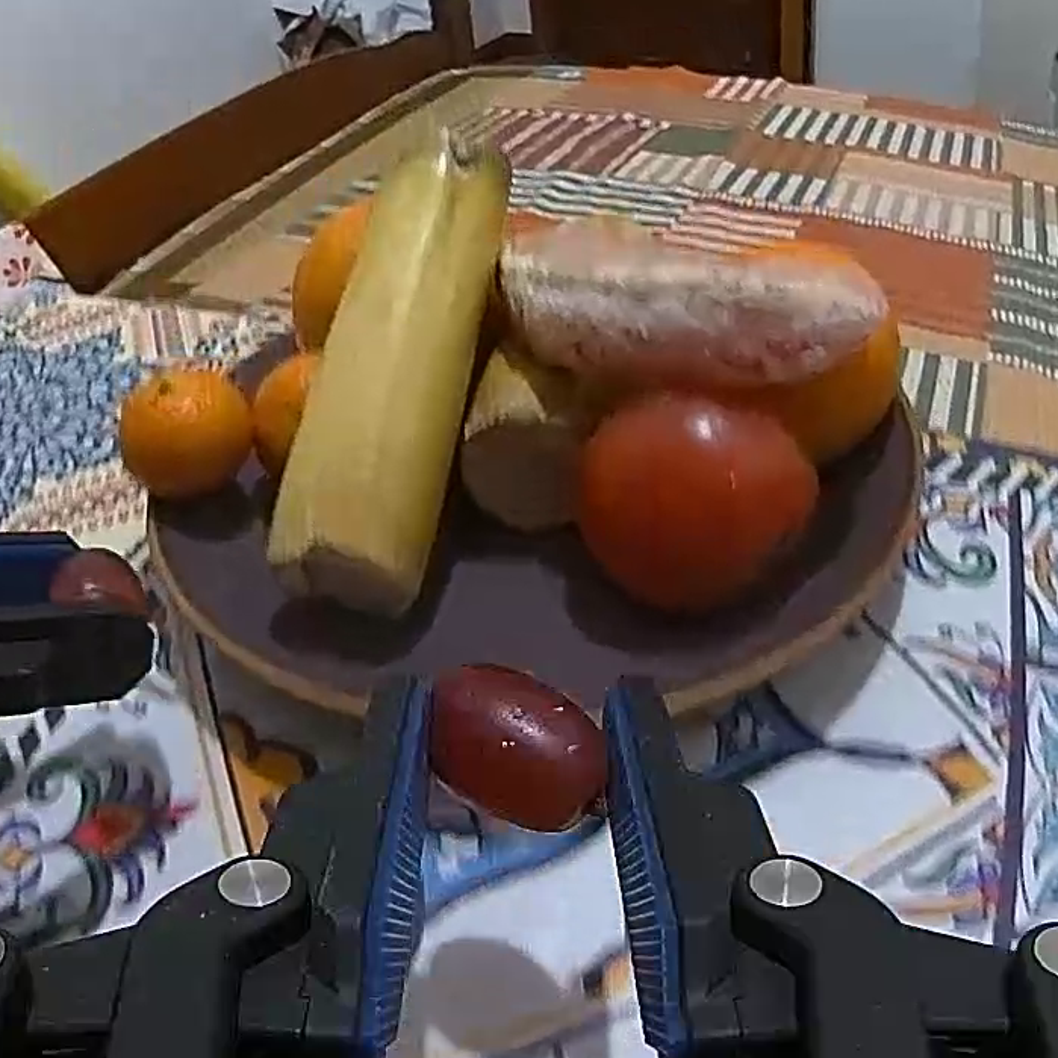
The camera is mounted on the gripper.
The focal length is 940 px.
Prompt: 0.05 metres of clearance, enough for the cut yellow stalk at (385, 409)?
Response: Yes.

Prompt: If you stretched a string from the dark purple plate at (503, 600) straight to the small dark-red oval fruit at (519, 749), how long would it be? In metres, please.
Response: 0.099 metres.

